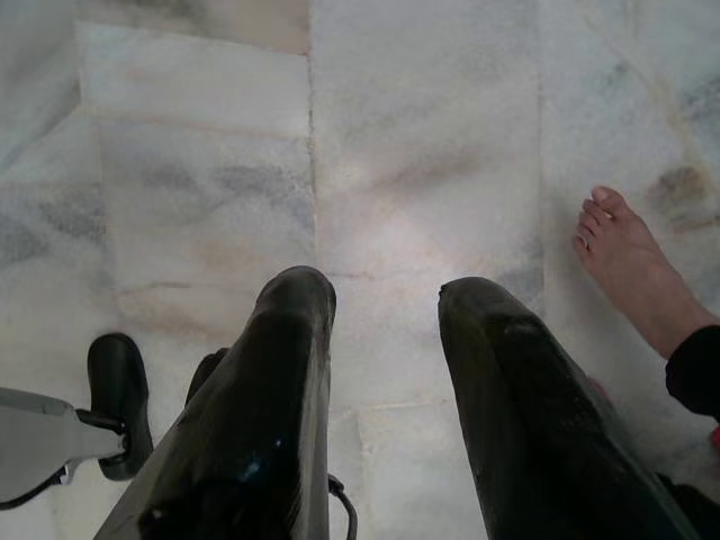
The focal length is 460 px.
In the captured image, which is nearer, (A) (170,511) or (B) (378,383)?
(A) (170,511)

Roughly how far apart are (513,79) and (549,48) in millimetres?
73

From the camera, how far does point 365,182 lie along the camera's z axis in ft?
2.19

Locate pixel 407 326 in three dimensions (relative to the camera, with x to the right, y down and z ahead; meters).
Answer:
(0.074, 0.095, 0.673)

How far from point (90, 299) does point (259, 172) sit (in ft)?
0.99

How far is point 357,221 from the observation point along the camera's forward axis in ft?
2.19

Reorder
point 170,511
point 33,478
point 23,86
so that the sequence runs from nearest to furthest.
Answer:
point 170,511
point 33,478
point 23,86

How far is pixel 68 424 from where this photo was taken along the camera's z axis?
0.45 meters

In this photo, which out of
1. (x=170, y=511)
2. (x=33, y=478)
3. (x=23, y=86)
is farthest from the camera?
(x=23, y=86)

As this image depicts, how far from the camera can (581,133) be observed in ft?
2.24

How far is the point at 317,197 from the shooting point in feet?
2.17

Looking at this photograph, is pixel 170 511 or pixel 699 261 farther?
pixel 699 261

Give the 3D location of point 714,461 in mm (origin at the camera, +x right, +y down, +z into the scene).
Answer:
(558, 312, 708)

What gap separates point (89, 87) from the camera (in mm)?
647

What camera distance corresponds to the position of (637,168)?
2.266 feet

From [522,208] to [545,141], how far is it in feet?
0.35

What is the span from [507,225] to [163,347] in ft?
1.75

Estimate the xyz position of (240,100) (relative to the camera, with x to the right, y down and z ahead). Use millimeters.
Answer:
(-169, -232, 656)

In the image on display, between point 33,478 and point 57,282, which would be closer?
point 33,478

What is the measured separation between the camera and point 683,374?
1.613ft

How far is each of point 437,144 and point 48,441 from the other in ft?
1.91

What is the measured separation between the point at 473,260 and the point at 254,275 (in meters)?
0.32

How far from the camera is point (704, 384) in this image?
0.47 m
